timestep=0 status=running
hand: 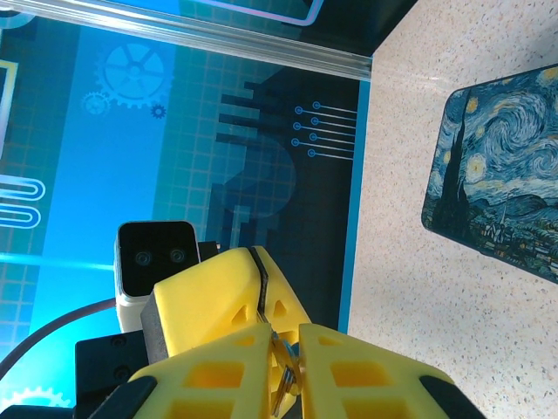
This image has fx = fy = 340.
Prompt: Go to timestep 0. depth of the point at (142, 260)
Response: Around 183 millimeters

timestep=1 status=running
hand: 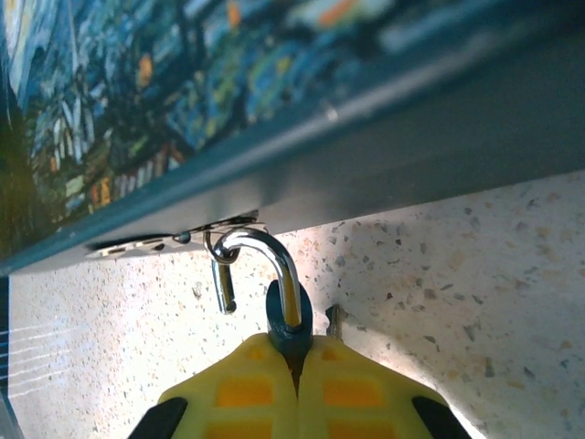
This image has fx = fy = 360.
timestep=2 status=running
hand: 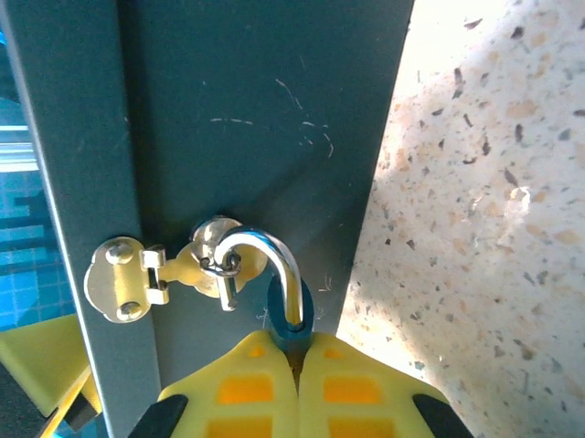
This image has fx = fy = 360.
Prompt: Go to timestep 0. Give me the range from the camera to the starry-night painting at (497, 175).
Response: Around 244 millimeters

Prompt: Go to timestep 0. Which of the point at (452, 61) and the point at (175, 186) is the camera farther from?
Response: The point at (175, 186)

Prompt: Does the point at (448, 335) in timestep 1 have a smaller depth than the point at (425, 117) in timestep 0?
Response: Yes

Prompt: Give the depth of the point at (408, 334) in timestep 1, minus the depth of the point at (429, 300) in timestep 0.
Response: -325 millimeters

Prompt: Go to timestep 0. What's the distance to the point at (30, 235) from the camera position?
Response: Around 644 millimeters

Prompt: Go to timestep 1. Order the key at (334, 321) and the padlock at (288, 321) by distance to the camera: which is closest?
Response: The padlock

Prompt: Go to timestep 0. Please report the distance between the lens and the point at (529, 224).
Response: Around 213 millimeters

